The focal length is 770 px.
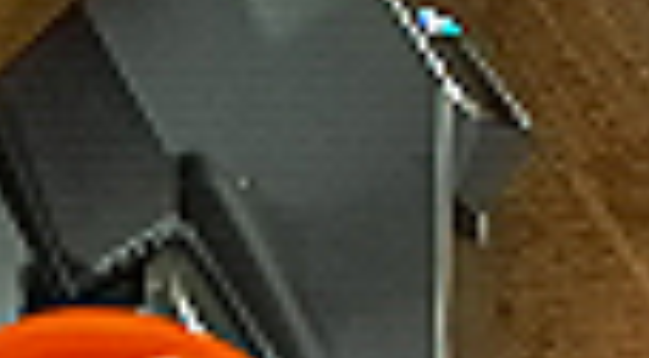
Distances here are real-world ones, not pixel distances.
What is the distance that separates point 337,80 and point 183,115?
0.447 feet

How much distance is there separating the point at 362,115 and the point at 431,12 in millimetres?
98

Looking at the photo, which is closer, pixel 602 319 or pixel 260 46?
pixel 260 46

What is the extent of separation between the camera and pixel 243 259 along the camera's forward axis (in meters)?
0.61

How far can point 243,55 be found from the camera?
612mm

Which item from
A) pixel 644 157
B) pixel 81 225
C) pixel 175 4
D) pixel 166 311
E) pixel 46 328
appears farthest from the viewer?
pixel 644 157

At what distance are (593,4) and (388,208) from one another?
1.185 feet

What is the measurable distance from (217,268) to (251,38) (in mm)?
184

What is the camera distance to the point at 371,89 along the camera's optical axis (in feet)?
1.91

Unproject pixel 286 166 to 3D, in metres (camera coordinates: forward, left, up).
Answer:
(0.613, 0.031, 0.010)

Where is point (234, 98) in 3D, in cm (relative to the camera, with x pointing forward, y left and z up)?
(62.0, 7.3, 6.6)

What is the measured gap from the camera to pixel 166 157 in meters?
0.67

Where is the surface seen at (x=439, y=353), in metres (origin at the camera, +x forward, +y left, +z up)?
(0.594, -0.082, -0.129)

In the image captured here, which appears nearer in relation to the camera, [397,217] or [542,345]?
[397,217]

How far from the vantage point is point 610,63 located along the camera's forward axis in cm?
81.6

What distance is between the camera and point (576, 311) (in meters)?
0.87

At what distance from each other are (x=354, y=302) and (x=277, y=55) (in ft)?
0.66

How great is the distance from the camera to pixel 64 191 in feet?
2.35

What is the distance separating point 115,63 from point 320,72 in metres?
0.21

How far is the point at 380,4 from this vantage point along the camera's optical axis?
0.57 meters

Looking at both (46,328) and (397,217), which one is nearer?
(46,328)

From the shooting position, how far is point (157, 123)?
64.5 cm

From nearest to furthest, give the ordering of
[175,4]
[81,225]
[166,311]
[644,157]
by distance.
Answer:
[166,311], [175,4], [81,225], [644,157]
